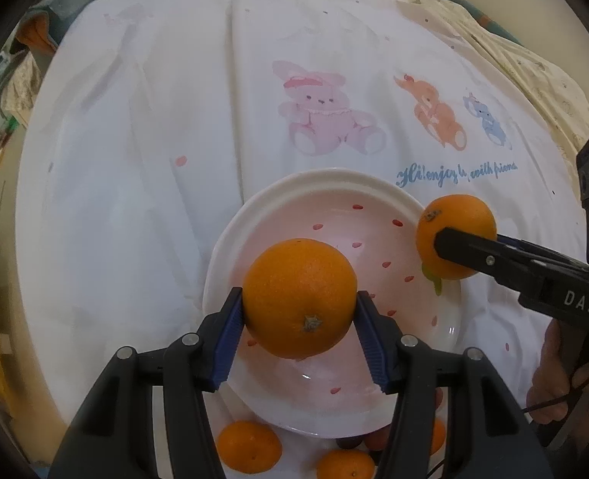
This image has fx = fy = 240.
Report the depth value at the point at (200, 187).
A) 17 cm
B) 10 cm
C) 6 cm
A) 17 cm
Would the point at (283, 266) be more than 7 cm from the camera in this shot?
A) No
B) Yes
B) Yes
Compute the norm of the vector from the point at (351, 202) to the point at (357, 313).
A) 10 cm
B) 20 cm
A) 10 cm
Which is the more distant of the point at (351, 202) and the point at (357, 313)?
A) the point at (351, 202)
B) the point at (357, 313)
A) the point at (351, 202)
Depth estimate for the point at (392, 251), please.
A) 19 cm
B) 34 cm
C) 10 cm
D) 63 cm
A) 19 cm
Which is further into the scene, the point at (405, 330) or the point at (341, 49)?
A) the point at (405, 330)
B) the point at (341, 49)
B) the point at (341, 49)
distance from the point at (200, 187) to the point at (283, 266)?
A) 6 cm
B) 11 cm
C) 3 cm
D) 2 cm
B) 11 cm
